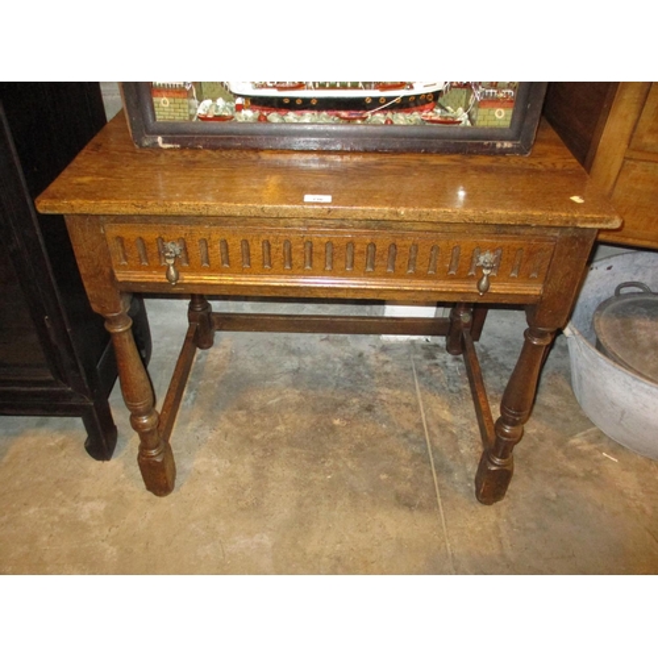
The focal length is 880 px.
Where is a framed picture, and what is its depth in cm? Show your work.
Location: (338, 113)
Edges: (125, 109), (540, 113)
Apparent size = sqrt((540 - 125)**2 + (113 - 109)**2) = 415 px
Physical size ~ 68.8 cm
Distance = focal length * physical size / apparent size = 880 * 68.8 / 415 = 145.9 cm
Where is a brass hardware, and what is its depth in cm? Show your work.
Location: (486, 270)
Edges: (482, 294), (487, 252)
Apparent size = sqrt((487 - 482)**2 + (294 - 252)**2) = 42 px
Physical size ~ 6.8 cm
Distance = focal length * physical size / apparent size = 880 * 6.8 / 42 = 142.5 cm
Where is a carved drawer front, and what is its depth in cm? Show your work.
Location: (327, 258)
Edges: (109, 246), (548, 262)
Apparent size = sqrt((548 - 109)**2 + (262 - 246)**2) = 439 px
Physical size ~ 70.6 cm
Distance = focal length * physical size / apparent size = 880 * 70.6 / 439 = 141.5 cm
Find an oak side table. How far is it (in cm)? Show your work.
Location: (333, 253)
Edges: (37, 205), (586, 265)
Apparent size = sqrt((586 - 37)**2 + (265 - 205)**2) = 552 px
Physical size ~ 88.6 cm
Distance = focal length * physical size / apparent size = 880 * 88.6 / 552 = 141.2 cm
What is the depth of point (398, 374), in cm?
208.3
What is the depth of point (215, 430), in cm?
192.1
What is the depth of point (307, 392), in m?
2.020
